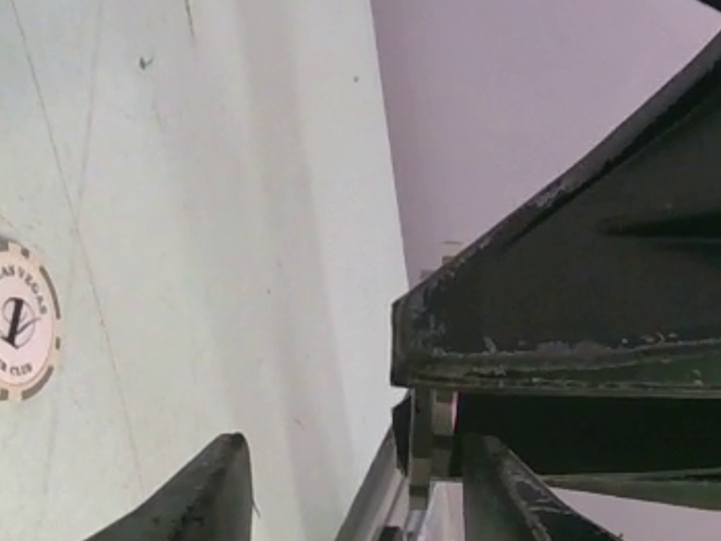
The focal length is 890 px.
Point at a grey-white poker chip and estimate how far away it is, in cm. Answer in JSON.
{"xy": [3, 304], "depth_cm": 21.9}
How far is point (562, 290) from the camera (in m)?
0.13
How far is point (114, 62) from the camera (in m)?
0.28
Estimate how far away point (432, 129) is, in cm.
68.8
